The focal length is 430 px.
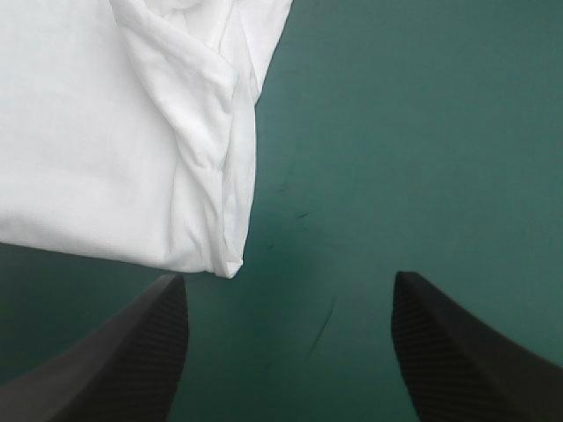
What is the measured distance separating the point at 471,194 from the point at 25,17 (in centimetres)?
33.6

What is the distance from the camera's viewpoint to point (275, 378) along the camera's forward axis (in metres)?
0.296

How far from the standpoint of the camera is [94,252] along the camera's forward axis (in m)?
0.288

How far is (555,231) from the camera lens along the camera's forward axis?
31.5cm

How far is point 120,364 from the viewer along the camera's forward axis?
79 mm

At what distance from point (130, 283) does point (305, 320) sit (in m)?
0.122

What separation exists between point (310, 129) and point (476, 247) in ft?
0.476

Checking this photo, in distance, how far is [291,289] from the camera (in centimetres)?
30.1

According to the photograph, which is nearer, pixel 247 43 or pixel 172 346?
pixel 172 346

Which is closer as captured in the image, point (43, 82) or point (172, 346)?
point (172, 346)

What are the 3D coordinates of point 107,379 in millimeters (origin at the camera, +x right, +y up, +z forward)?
(-29, -31, 73)

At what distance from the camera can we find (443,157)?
12.41 inches

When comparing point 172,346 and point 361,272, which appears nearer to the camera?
point 172,346

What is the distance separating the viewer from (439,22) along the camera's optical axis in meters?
0.324

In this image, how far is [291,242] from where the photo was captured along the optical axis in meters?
0.304

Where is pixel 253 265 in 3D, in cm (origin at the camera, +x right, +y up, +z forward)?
(-1.9, -5.2, 30.1)

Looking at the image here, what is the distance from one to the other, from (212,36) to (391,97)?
0.134 m

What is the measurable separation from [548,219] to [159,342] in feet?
1.014

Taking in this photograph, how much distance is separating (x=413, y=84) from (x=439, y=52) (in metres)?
0.032

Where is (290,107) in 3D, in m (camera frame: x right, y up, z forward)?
(0.007, 0.060, 0.312)

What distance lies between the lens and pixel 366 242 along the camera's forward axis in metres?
0.307
